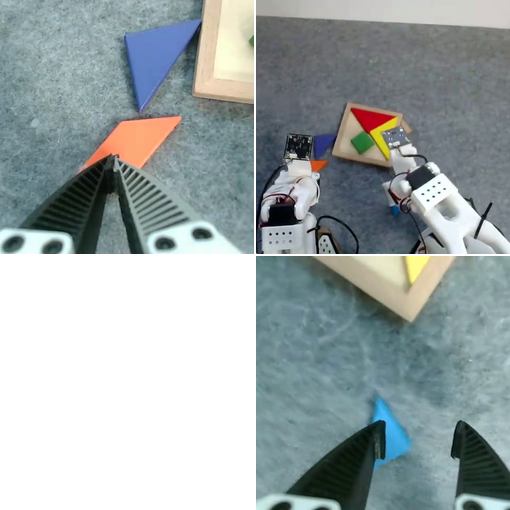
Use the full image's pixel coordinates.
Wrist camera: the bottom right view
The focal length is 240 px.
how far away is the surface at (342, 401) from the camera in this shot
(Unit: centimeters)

13.7cm

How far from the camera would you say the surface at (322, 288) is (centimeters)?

12.1cm

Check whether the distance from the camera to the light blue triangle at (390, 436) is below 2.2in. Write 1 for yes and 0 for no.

0

